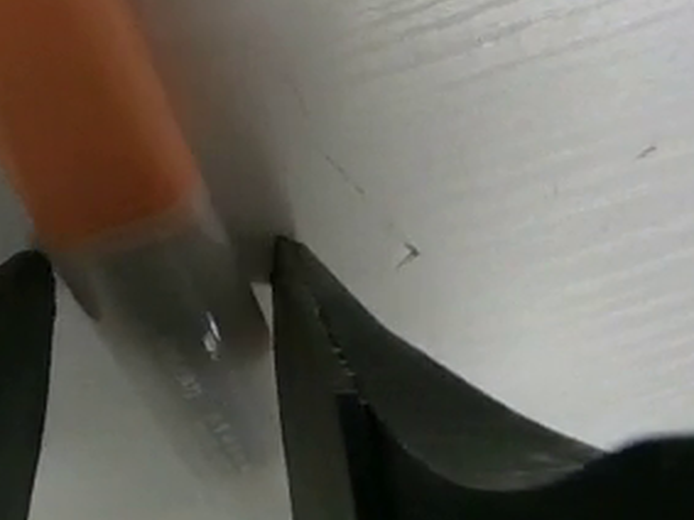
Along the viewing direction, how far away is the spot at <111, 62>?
about 11.1 cm
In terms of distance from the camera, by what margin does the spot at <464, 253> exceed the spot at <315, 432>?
about 6.4 cm
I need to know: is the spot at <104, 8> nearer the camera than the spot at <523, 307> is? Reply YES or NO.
YES
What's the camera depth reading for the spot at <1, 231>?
about 14.1 cm
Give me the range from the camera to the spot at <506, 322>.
about 16.7 cm
